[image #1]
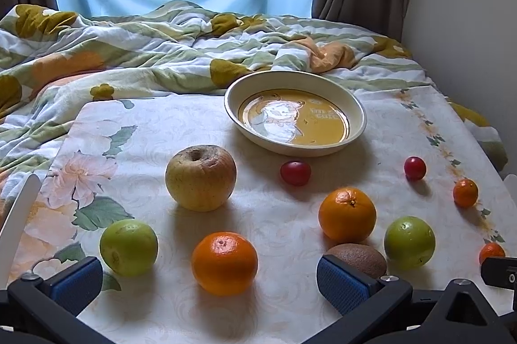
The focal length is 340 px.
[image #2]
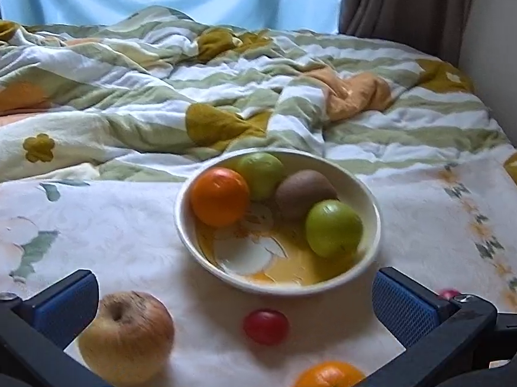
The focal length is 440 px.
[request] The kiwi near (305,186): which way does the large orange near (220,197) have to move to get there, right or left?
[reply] right
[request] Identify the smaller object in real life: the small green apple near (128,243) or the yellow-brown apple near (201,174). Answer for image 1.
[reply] small green apple
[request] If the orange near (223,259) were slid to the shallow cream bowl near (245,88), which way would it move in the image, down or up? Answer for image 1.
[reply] up
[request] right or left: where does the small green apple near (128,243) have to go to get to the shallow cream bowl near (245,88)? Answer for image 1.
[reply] right
